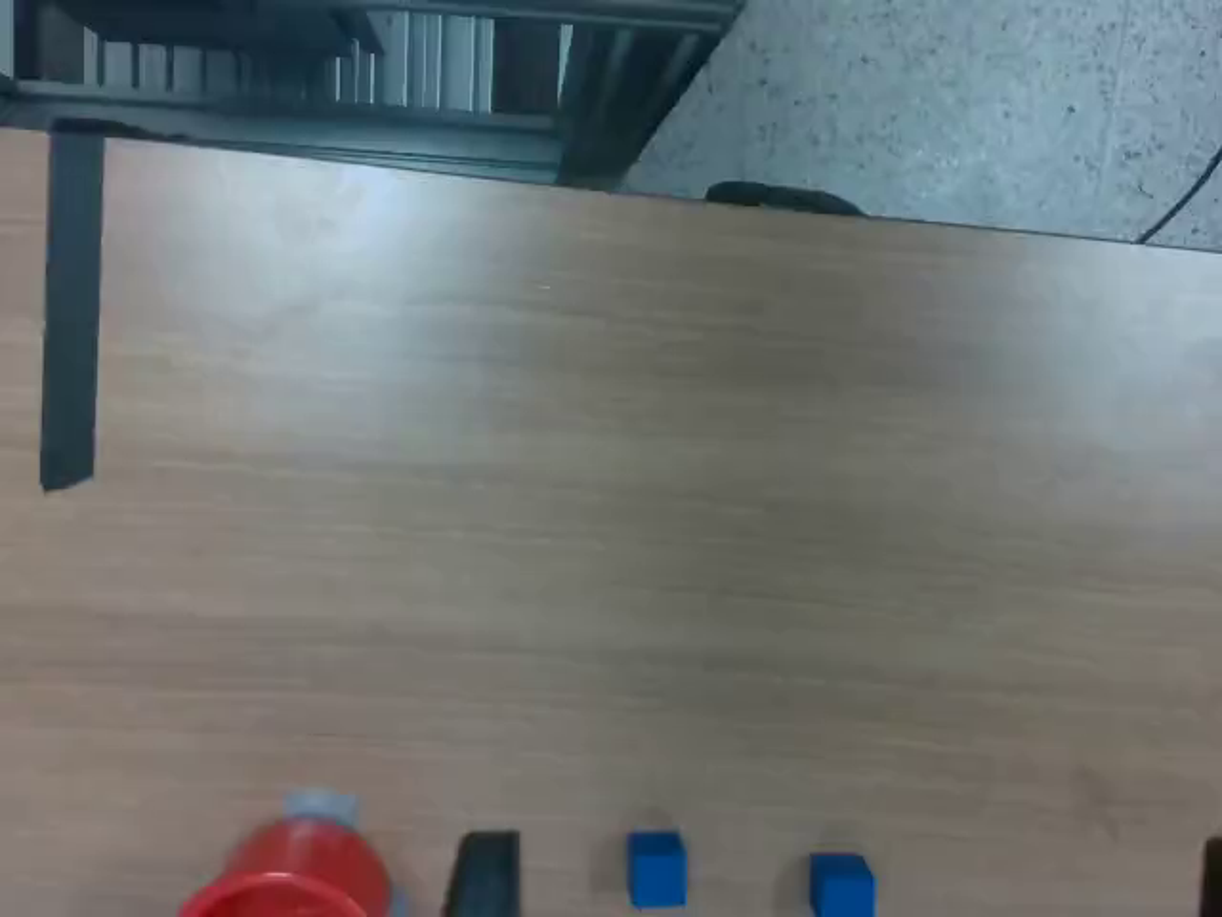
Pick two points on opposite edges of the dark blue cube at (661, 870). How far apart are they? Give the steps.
True span ≈ 2.7 cm
Opposite edges: (629, 870), (686, 870)
Span in pixels = 686 − 629 = 57 px
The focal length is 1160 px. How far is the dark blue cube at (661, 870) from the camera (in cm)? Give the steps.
Distance from the camera = focal length × true span / span in pixels = 1160 × 2.7 / 57 = 54.9 cm
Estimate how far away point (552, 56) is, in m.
1.05
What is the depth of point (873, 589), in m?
0.56
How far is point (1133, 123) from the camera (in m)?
1.24
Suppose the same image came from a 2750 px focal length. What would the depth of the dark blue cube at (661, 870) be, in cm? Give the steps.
Distance from the camera = focal length × true span / span in pixels = 2750 × 2.7 / 57 = 130.3 cm
